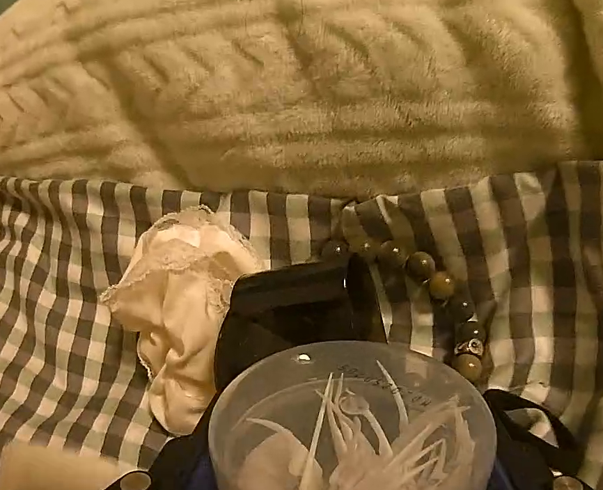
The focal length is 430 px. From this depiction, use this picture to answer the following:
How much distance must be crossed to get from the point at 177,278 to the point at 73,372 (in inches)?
3.48

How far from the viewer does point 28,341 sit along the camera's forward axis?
0.195 meters

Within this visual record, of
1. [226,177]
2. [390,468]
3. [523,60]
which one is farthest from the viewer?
[226,177]

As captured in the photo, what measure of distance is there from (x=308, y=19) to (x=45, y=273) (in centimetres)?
18.6

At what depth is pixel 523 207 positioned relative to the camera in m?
0.141

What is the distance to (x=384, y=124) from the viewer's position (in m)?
0.150

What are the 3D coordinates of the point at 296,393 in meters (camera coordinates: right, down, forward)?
(-0.002, 0.034, 0.094)

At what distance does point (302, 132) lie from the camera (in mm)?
162

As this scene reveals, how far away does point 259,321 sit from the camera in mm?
139

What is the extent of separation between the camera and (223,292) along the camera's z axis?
15.9 cm

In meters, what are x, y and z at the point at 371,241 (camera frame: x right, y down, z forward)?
(0.028, -0.002, 0.171)

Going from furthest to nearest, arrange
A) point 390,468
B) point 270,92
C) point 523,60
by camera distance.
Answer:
point 270,92 > point 523,60 > point 390,468

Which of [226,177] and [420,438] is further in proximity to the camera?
[226,177]

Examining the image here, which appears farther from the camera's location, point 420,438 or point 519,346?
point 519,346

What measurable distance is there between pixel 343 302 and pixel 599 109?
0.112 meters

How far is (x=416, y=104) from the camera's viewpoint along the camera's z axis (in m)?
0.143

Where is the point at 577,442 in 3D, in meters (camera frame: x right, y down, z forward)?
(0.086, 0.061, 0.104)

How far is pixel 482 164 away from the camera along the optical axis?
0.146 metres

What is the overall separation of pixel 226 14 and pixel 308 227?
0.320 feet

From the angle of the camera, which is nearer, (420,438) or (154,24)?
(420,438)

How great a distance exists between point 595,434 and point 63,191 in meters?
0.256

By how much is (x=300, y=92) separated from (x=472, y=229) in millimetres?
83

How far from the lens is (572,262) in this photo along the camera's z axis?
0.134 metres
